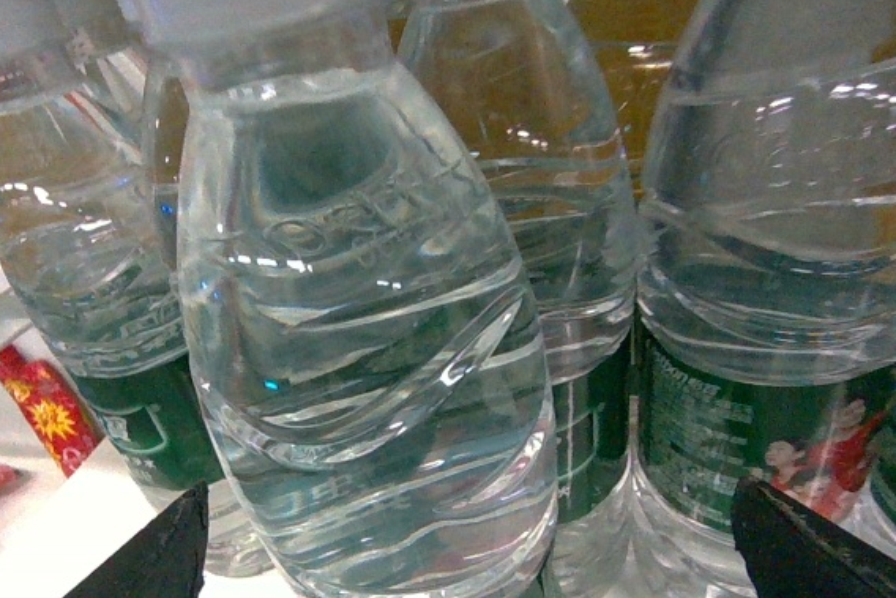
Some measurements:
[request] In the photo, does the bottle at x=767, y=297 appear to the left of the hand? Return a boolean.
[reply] False
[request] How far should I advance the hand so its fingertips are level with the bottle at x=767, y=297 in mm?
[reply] 47 millimeters
